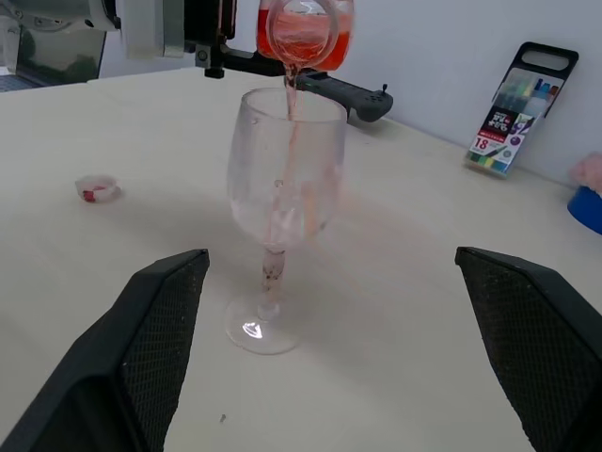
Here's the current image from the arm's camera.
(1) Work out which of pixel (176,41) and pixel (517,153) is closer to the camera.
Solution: pixel (176,41)
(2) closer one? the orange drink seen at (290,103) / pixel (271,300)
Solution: the orange drink seen at (290,103)
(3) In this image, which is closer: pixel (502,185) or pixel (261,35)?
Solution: pixel (261,35)
